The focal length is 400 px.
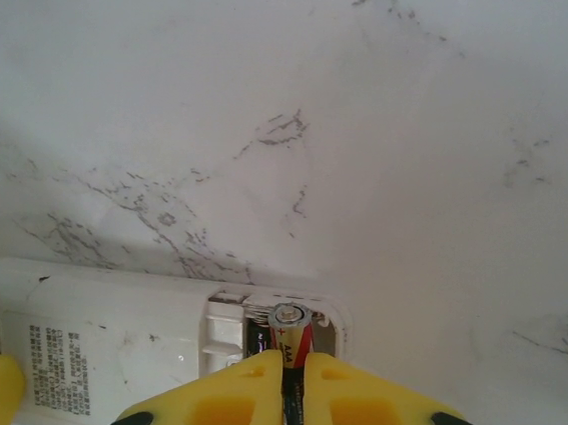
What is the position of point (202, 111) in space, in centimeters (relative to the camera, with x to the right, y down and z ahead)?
(-2.3, -2.8, 11.1)

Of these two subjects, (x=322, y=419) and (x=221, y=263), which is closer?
(x=322, y=419)

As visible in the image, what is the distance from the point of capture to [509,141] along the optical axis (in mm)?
87

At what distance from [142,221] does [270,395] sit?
0.240 ft

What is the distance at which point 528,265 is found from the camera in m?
0.088

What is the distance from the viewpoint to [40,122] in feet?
0.431

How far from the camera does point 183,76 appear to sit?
11.2 cm

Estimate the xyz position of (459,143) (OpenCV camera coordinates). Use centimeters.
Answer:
(4.1, -1.6, 9.1)

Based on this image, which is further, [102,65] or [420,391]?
[102,65]

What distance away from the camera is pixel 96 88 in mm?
122

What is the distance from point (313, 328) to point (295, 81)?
0.208ft

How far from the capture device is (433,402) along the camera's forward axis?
6.5 centimetres

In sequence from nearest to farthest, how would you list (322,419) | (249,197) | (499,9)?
(322,419)
(499,9)
(249,197)

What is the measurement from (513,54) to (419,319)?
6.5 centimetres

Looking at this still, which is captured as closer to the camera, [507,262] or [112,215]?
[507,262]

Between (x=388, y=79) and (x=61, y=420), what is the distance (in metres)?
0.133

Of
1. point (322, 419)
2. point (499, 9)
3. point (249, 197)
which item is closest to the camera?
point (322, 419)

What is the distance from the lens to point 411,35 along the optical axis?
9.2cm

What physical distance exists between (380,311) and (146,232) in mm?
73

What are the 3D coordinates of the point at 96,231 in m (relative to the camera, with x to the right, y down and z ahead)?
(-0.060, 0.006, 0.128)

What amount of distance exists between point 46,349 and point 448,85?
0.130 metres

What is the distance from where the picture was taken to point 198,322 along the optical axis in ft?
0.325

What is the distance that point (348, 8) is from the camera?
9.6cm
